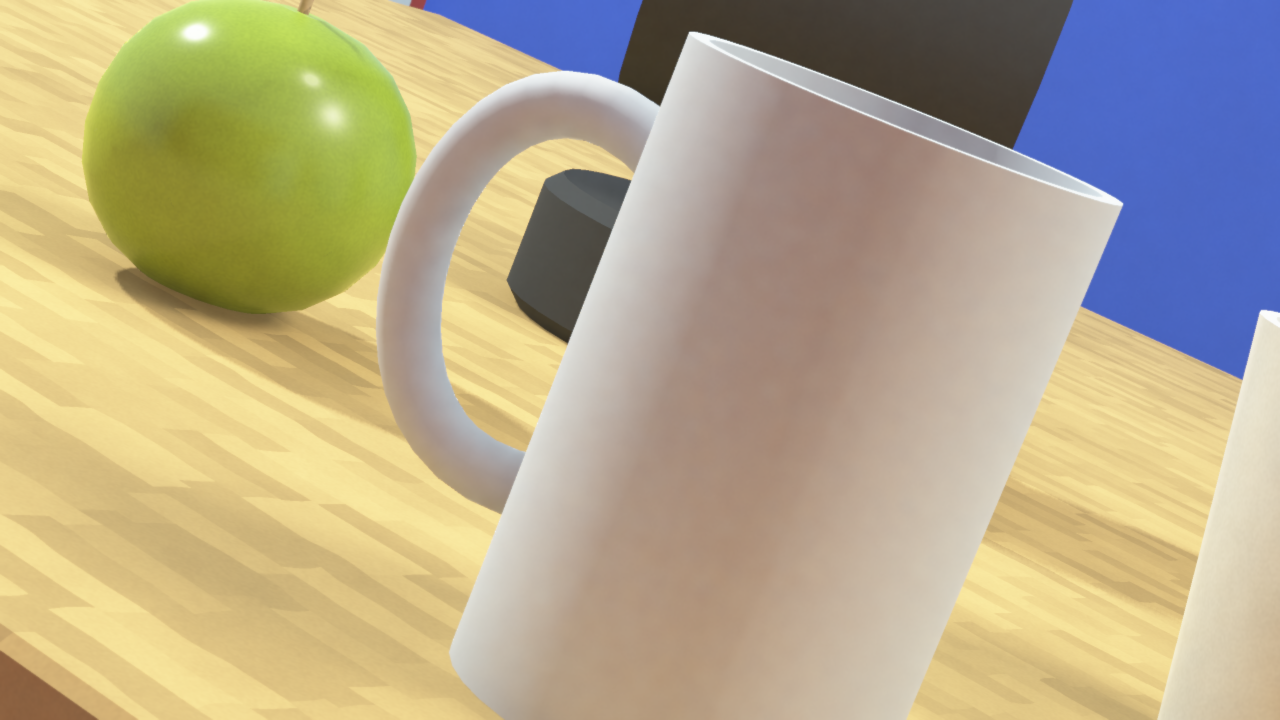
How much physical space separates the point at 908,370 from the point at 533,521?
58 millimetres

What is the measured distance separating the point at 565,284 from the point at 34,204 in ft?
0.459

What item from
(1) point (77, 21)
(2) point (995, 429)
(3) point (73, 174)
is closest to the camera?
(2) point (995, 429)

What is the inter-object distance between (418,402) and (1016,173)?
0.104 meters

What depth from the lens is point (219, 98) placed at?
537 millimetres

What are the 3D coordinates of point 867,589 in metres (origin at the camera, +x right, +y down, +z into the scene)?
(0.031, 0.031, 0.374)

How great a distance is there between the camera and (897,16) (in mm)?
664

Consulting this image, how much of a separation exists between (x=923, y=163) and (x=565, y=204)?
0.335 metres

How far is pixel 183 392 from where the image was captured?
1.611 feet

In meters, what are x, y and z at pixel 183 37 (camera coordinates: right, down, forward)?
(-0.089, -0.063, 0.545)

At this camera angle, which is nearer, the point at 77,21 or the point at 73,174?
the point at 73,174

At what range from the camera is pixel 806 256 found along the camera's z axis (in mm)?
363

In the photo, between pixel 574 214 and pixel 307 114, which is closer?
pixel 307 114

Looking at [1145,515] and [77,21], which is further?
[77,21]

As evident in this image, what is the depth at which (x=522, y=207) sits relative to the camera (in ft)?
2.929

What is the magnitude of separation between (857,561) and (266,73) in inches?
8.37

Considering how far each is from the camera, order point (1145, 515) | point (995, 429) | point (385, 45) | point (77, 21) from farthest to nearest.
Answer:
point (385, 45)
point (77, 21)
point (1145, 515)
point (995, 429)

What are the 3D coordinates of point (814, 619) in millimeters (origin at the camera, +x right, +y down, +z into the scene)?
(23, 35, 372)

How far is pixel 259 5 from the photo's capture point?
21.94 inches

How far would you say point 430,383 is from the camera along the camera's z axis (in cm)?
41.9

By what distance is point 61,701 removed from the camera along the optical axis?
33.5 centimetres

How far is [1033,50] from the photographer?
663mm

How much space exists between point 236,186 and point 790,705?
0.206 meters
